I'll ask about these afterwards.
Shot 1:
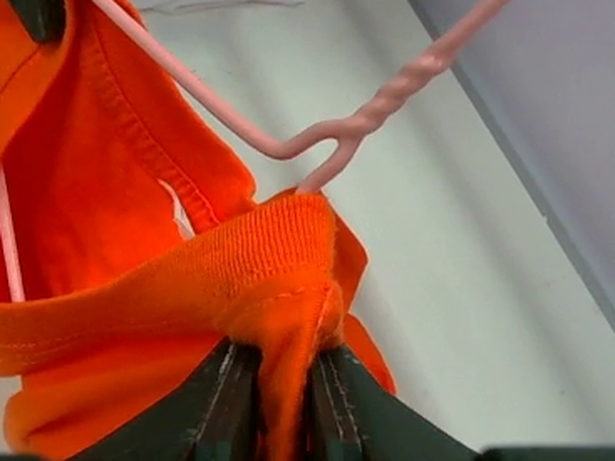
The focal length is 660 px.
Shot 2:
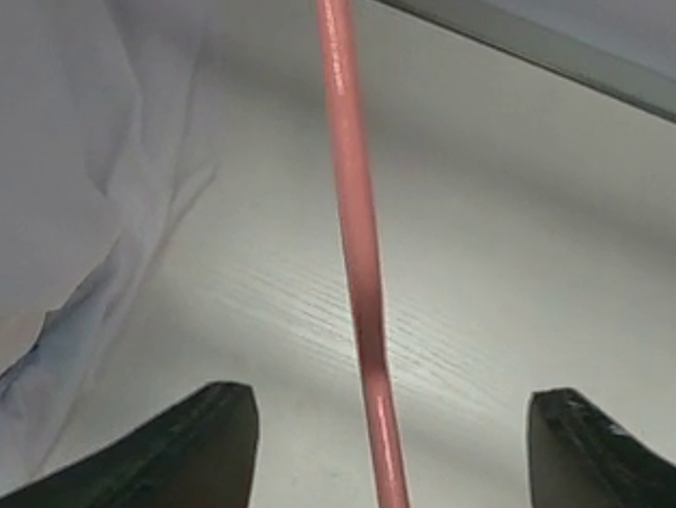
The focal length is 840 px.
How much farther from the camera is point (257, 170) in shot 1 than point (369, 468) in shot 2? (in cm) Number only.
11.7
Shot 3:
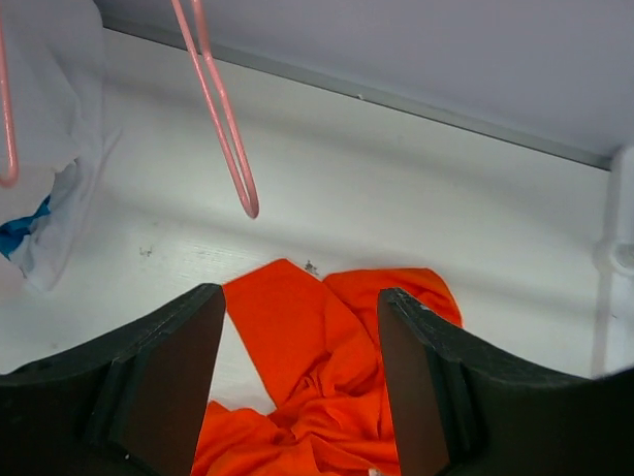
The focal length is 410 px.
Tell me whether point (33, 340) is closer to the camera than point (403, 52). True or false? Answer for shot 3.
True.
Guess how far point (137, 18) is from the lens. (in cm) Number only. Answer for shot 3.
56.2
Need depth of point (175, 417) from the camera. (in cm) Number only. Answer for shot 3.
10.0
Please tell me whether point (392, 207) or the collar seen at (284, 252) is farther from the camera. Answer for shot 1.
point (392, 207)
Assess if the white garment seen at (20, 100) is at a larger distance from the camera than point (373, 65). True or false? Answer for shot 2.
False.
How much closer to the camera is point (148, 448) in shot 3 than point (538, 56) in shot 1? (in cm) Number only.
58.8
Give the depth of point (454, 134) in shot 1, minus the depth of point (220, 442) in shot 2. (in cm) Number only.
55.3
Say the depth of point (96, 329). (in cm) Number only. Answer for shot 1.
16.4
